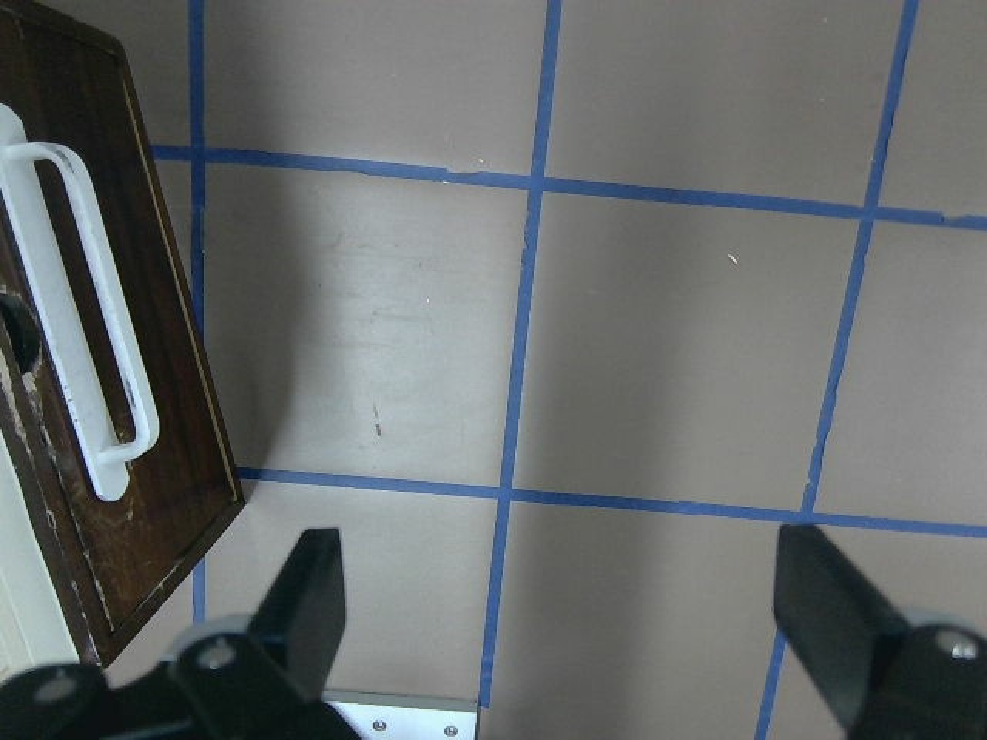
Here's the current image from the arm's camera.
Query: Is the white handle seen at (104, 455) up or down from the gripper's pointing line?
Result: down
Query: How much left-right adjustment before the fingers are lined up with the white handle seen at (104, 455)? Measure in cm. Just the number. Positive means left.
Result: 22.6
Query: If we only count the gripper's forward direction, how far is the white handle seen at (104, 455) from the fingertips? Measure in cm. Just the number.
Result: 20.5
